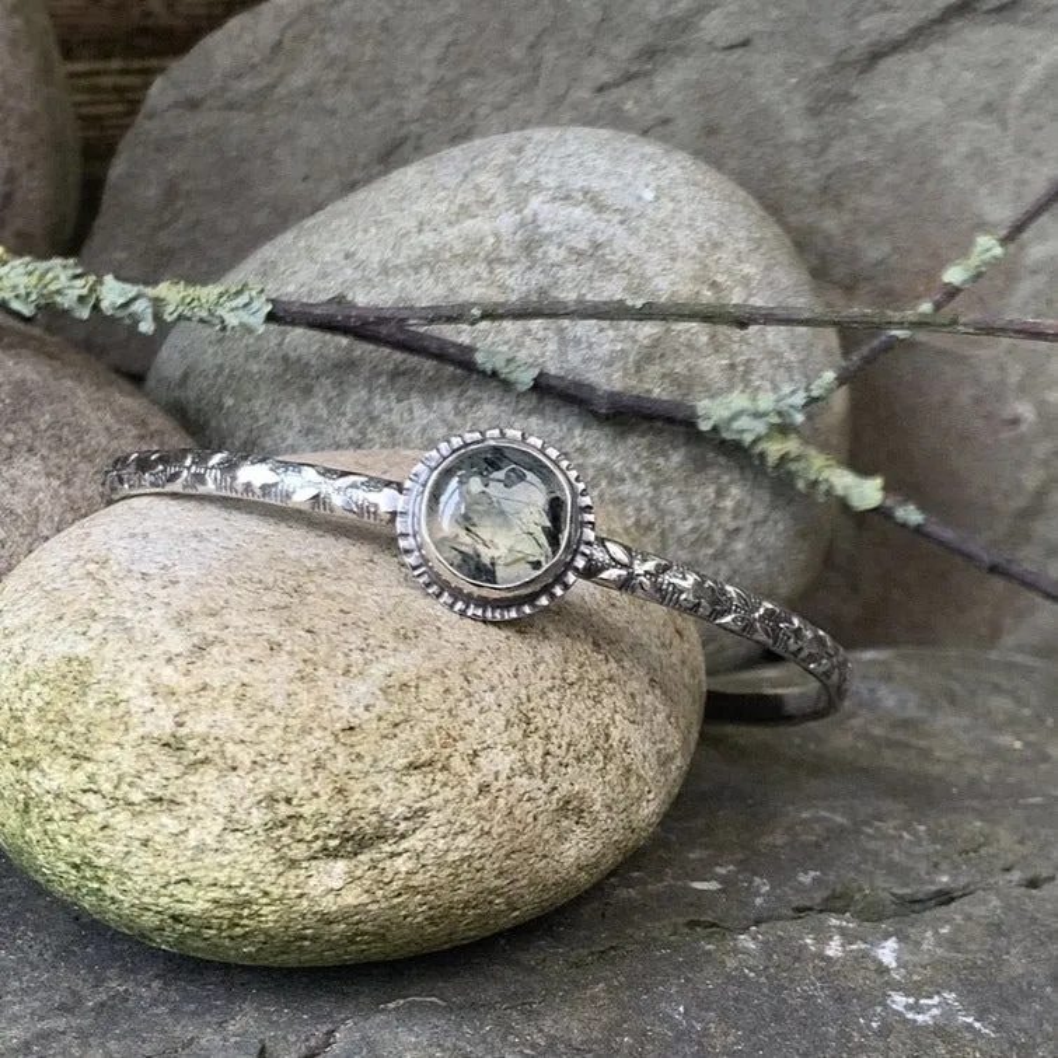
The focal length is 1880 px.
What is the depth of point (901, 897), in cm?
16.3
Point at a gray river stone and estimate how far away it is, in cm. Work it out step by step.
Position in the image: (540, 252)
Edges: (231, 275), (842, 404)
Size in pixels = sqrt((842 - 231)^2 + (404 - 275)^2) = 624 px
True size ≈ 6.1 cm
Depth = focal length * true size / size in pixels = 1880 * 6.1 / 624 = 18.4 cm
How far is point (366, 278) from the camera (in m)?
0.18
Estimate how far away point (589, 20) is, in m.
0.21
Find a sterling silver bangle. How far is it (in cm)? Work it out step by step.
Position in the image: (502, 541)
Edges: (115, 463), (844, 653)
Size in pixels = sqrt((844 - 115)^2 + (653 - 463)^2) = 753 px
True size ≈ 6.0 cm
Depth = focal length * true size / size in pixels = 1880 * 6.0 / 753 = 15.0 cm
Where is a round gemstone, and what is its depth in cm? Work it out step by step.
Position in the image: (498, 514)
Edges: (425, 500), (569, 527)
Size in pixels = sqrt((569 - 425)^2 + (527 - 500)^2) = 147 px
True size ≈ 1.2 cm
Depth = focal length * true size / size in pixels = 1880 * 1.2 / 147 = 15.3 cm
